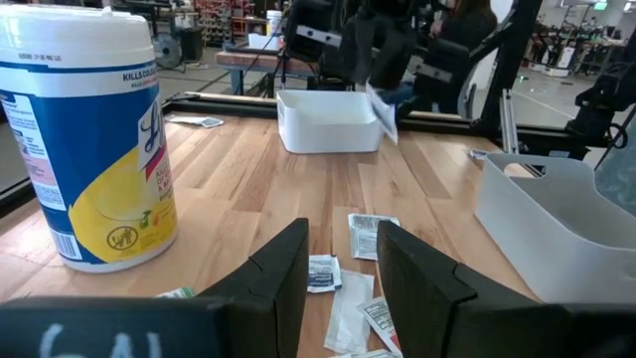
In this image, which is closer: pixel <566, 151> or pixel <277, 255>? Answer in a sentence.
Looking at pixel <566, 151> and pixel <277, 255>, the camera sits closer to pixel <277, 255>.
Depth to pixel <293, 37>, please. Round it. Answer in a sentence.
Pixel <293, 37> lies at roughly 34 cm from the camera.
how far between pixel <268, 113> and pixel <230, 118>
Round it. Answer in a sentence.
As the crow flies, pixel <268, 113> to pixel <230, 118> is 9 cm.
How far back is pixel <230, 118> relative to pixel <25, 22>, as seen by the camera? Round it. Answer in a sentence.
Depth-wise, pixel <230, 118> exceeds pixel <25, 22> by 54 cm.
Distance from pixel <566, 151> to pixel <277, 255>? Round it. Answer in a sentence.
A string stretched from pixel <277, 255> to pixel <566, 151> would measure 93 cm.
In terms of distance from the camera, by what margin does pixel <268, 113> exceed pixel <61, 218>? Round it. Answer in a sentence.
The depth of pixel <268, 113> minus the depth of pixel <61, 218> comes out to 50 cm.
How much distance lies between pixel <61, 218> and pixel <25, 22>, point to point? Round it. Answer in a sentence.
As the crow flies, pixel <61, 218> to pixel <25, 22> is 15 cm.
